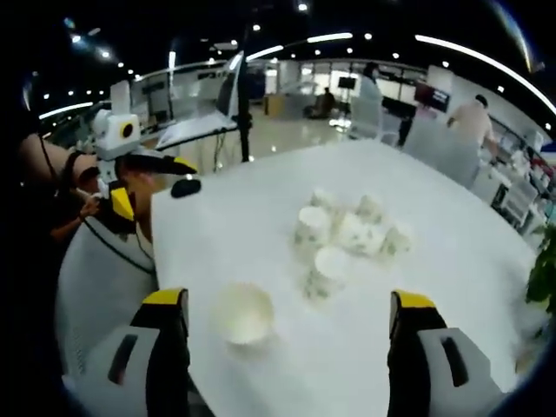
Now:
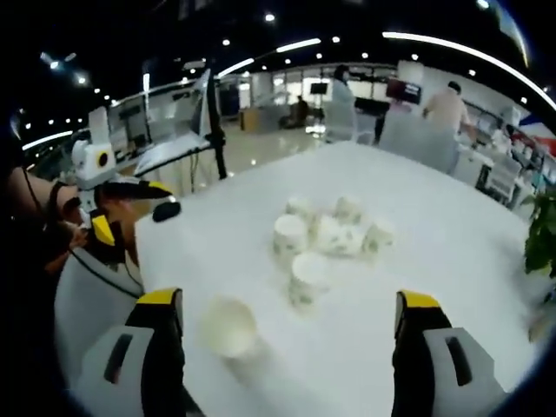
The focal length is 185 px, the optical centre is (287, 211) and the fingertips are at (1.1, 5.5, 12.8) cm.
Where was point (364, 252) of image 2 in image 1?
[382, 253]
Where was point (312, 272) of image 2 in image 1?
[333, 267]
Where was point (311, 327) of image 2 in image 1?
[324, 322]
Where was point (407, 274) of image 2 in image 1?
[420, 281]
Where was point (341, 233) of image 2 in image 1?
[363, 231]
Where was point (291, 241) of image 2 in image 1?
[314, 232]
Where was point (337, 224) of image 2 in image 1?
[359, 222]
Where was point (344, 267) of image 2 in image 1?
[362, 265]
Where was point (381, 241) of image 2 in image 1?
[399, 245]
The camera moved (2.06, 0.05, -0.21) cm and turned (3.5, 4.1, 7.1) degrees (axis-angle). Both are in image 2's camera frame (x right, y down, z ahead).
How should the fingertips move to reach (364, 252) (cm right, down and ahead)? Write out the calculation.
Same point in image 1: (382, 253)
Lens distortion: too large to triangulate
Estimated depth ≈ 30.7 cm
Right of the camera ≈ 13.8 cm
Down from the camera ≈ 7.3 cm
Offset = (right, down, depth) - fingertips = (13.8, 7.3, 30.7) - (1.1, 5.5, 12.8) = (12.7, 1.8, 17.9) cm
Would closing now pinch that exact spot? no
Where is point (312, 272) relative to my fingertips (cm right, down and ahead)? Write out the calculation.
Same point in image 1: (333, 267)
Lens distortion: too large to triangulate
Estimated depth ≈ 21.5 cm
Right of the camera ≈ 3.0 cm
Down from the camera ≈ 7.4 cm
Offset = (right, down, depth) - fingertips = (3.0, 7.4, 21.5) - (1.1, 5.5, 12.8) = (1.9, 1.9, 8.7) cm
Would closing now pinch that exact spot? no
